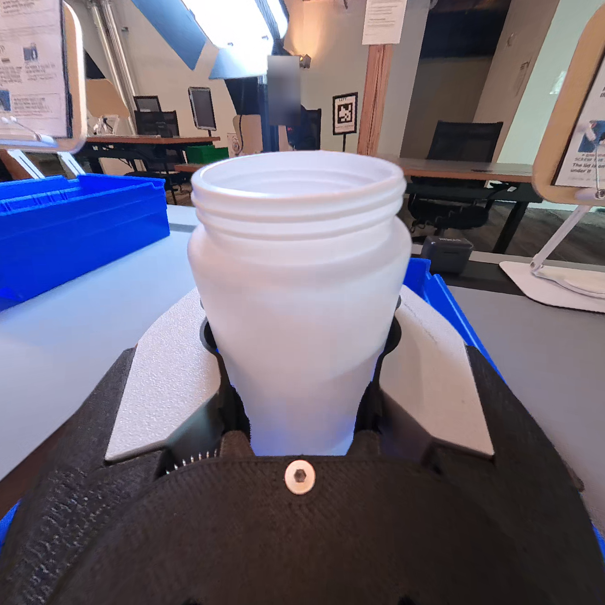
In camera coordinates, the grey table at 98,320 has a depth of 28.9 centimeters.
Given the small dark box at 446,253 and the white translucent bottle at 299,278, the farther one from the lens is the small dark box.
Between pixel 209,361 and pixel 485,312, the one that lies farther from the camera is pixel 485,312.
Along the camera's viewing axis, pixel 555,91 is 314.7 centimeters out.
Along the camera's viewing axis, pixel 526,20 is 343.2 centimeters out.
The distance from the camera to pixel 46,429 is 18.4 centimeters.
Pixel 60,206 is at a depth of 32.4 centimeters.
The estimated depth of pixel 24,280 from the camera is 31.1 centimeters.
